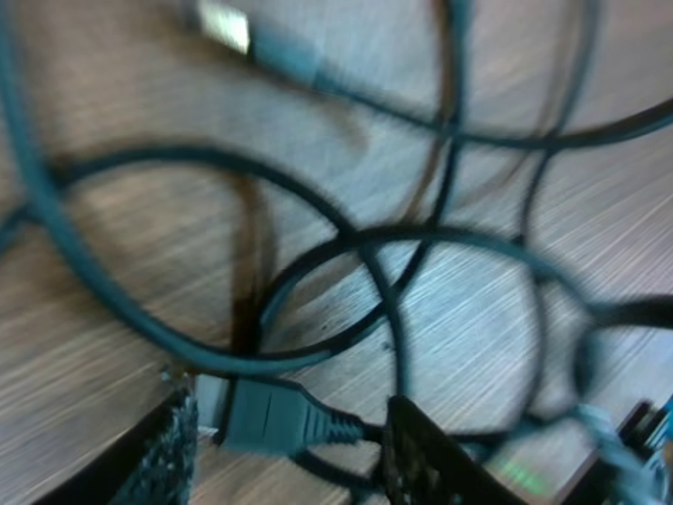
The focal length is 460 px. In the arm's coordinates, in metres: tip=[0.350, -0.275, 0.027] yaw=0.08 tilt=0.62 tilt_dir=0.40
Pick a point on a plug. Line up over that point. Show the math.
Plug: at (265, 414)
Spot straight below the gripper: (215, 344)
Gap right in the picture ≈ 0.012 m
Gap up in the picture ≈ -0.023 m
Picture right, in the arm's axes = (cos(yaw), sin(yaw)) = (cos(0.08), sin(0.08)) = (0.997, 0.080)
Picture up, in the arm's axes = (-sin(yaw), cos(yaw)) = (-0.080, 0.997)
Move = gap right · picture right + gap up · picture up = 0.012 · (0.997, 0.080) + (-0.023) · (-0.080, 0.997) = (0.014, -0.022) m
New position = tip + move = (0.350, -0.275) + (0.014, -0.022) = (0.364, -0.297) m
Distance to move = √(0.014² + (-0.022)²) = 0.026 m
Lined up before the move (within 0.02 m)? 0.026 ≥ 0.02, so no
